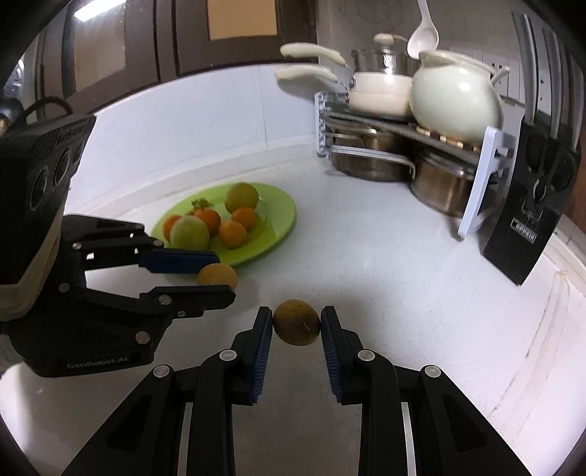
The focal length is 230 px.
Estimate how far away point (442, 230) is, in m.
0.287
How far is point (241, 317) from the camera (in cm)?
20.2
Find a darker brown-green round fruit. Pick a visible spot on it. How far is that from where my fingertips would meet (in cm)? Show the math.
Where the fingertips would meet: at (298, 314), depth ≈ 12.9 cm
Darker brown-green round fruit: at (297, 322), depth ≈ 11.4 cm
Ahead = object depth - fingertip depth = 11.4 - 12.9 = -1.5 cm
Right of the fingertips ≈ -0.1 cm
Down from the fingertips ≈ 0.0 cm
Total distance = √(ahead² + right² + down²) = √((-1.5)² + (-0.1)² + 0.0²) = 1.5 cm
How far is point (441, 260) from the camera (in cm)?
24.1
